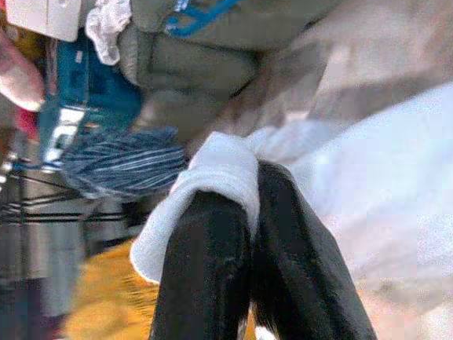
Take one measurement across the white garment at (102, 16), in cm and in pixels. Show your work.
Physical size ≈ 11.7 cm
Endpoints: (88, 13), (127, 23)
Size in pixels = √((127 − 88)² + (23 − 13)²) = 40 px
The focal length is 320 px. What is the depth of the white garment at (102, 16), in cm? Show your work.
Depth = focal length × physical size ÷ size in pixels = 320 × 11.7 ÷ 40 = 93.6 cm
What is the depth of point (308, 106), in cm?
110.1
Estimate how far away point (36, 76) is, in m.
1.09
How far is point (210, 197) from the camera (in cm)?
6.7
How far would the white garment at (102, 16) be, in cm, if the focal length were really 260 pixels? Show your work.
Depth = focal length × physical size ÷ size in pixels = 260 × 11.7 ÷ 40 = 76.0 cm
